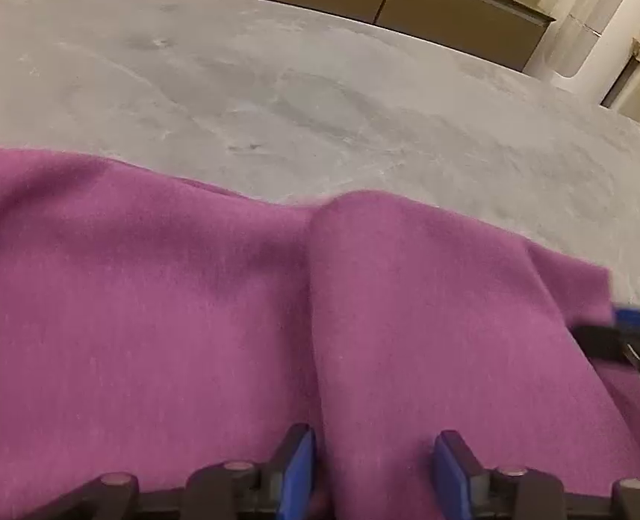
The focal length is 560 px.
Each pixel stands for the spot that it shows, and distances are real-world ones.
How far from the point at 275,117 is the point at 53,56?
148mm

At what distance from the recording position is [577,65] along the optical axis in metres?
1.81

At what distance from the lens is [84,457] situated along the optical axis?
0.14 meters

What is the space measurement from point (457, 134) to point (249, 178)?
19.9 cm

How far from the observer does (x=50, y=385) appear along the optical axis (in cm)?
15.0

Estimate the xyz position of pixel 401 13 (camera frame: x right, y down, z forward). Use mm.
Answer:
(226, -741, 1534)

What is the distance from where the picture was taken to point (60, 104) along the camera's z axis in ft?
0.87

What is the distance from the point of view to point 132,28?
14.19 inches

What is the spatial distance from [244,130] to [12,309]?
17.7cm

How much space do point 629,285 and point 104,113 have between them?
0.34 meters

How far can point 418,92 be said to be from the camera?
0.44m

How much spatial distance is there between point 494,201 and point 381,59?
200 mm

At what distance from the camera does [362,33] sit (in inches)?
20.26

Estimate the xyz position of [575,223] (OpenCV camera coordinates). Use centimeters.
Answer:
(18.1, -2.9, 36.9)

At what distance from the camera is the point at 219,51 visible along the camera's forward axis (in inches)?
14.65

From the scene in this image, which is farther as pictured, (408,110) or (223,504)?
(408,110)

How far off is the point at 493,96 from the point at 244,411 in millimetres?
456

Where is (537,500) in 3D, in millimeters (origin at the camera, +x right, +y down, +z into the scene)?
(36, 40, 82)

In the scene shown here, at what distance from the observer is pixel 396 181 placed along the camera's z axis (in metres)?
0.32
